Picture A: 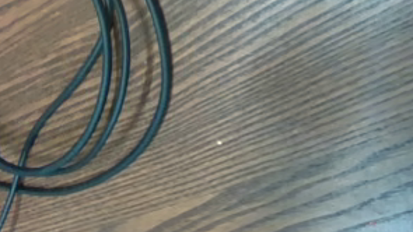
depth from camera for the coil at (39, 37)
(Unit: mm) ~229 mm
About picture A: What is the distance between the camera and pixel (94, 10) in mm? ~210 mm
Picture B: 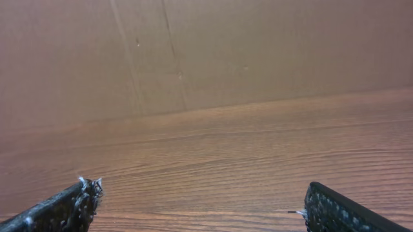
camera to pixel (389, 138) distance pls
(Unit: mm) ~379 mm
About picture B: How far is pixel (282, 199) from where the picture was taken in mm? ~303 mm
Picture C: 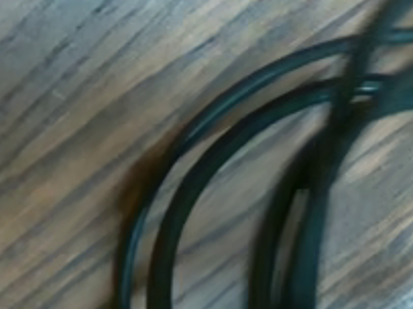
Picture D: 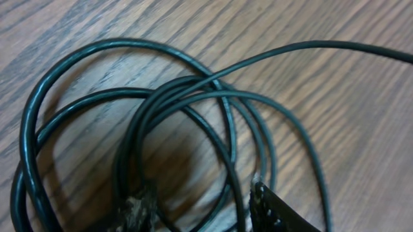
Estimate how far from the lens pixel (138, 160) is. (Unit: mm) ~111 mm
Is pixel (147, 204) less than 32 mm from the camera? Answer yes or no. no
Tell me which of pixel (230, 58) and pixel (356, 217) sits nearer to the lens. pixel (230, 58)
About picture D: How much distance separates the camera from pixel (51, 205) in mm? ~101 mm
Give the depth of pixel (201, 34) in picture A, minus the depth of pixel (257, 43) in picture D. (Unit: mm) 52 mm
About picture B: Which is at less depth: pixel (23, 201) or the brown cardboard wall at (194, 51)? pixel (23, 201)
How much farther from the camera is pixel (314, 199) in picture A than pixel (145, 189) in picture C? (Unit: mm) 44 mm
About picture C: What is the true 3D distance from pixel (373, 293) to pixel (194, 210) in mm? ~50 mm
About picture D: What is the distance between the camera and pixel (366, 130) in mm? ~162 mm
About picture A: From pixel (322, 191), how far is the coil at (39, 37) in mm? ~154 mm
